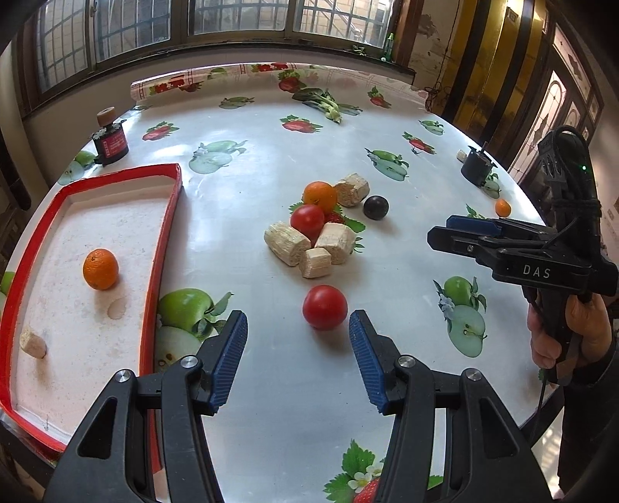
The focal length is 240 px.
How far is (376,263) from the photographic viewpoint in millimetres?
220

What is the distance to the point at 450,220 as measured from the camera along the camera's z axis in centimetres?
20.4

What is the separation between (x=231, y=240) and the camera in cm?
21.8

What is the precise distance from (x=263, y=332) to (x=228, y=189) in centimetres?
17.2

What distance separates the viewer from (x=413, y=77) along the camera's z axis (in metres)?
1.054

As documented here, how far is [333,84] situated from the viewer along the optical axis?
540 mm

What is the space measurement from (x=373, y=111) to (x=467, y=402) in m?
0.643

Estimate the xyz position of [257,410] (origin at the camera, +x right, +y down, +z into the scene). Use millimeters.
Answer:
(-27, 105, 134)

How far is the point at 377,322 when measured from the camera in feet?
0.603

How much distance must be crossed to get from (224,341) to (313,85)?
670 mm

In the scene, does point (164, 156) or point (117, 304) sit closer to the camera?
point (117, 304)

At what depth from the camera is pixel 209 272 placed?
19.4 cm

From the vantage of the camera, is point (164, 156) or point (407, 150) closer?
point (164, 156)

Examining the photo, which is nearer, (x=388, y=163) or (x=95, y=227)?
(x=95, y=227)

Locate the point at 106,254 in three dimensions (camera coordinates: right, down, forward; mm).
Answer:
(-164, 1, 157)

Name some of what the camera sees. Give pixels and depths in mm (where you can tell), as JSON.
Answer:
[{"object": "loose red tomato", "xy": [325, 307], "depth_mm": 161}, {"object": "small orange", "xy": [503, 207]}, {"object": "pale block", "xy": [33, 342]}, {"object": "dark plum", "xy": [375, 207], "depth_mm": 247}, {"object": "red-rimmed tray", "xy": [161, 246], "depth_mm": 175}, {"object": "bench", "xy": [387, 154], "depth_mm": 367}]

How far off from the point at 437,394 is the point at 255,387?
0.121m

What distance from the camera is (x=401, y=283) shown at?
0.687 feet
